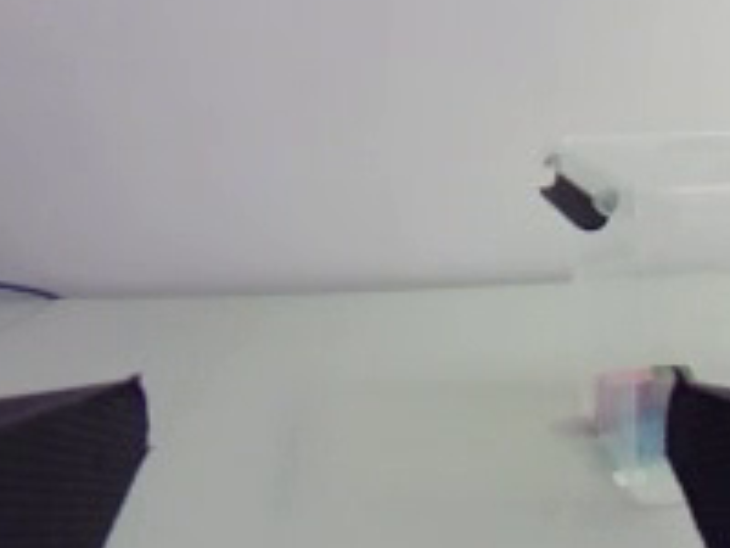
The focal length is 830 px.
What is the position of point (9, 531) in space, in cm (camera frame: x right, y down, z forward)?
(-3.5, 2.6, 7.4)

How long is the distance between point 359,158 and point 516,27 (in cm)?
19.0

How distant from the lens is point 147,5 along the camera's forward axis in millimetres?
718

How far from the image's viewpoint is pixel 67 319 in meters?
0.753

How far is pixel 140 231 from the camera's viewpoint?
793 mm

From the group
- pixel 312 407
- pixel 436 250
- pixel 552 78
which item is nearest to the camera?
pixel 312 407

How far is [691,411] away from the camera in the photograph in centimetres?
10.3

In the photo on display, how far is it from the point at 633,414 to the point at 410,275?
1.359 ft

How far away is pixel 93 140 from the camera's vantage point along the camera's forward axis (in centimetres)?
76.2

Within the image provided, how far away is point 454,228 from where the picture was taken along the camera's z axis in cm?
78.9

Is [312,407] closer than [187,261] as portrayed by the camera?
Yes

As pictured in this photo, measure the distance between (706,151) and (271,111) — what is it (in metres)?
0.399

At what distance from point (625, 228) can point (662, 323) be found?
0.182 feet

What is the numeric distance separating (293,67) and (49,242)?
1.008 feet

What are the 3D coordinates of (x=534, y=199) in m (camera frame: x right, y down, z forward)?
(0.163, -0.071, 0.779)

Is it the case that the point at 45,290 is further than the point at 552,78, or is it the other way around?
the point at 45,290

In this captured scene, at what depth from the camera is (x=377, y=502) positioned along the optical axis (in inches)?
17.60

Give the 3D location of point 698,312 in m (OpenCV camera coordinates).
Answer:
(0.163, 0.021, 0.382)

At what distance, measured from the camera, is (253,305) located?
2.556 feet

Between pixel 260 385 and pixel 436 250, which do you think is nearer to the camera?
pixel 260 385

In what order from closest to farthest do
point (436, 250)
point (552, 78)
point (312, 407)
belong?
point (312, 407), point (552, 78), point (436, 250)

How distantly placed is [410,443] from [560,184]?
18.9 centimetres

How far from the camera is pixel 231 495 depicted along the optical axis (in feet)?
1.506
